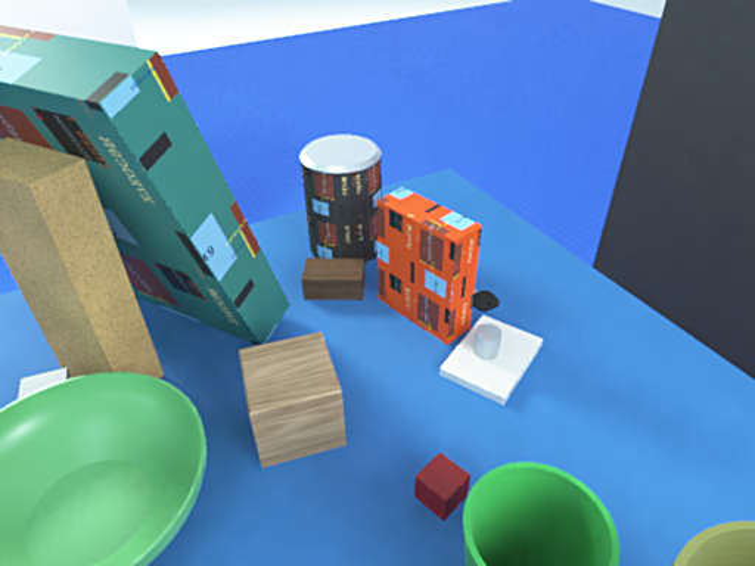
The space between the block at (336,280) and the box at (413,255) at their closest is 0.6 in.
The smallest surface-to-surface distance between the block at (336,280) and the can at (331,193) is 0.5 in.
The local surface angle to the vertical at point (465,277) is 0°.
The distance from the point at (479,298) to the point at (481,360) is 3.3 in.
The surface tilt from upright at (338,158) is 90°.
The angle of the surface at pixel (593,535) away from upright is 6°.
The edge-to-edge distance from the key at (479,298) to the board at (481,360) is 0.5 in.
